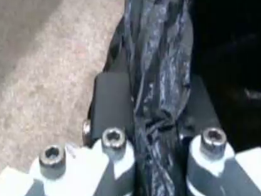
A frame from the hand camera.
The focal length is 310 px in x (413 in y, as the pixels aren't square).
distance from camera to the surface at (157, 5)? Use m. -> 0.111 metres
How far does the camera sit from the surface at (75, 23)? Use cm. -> 71.6 centimetres
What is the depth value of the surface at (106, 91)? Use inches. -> 4.4 inches
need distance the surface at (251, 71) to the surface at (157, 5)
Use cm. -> 12.9 centimetres
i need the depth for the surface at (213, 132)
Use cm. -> 9.3 centimetres
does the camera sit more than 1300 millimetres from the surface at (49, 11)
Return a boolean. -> False
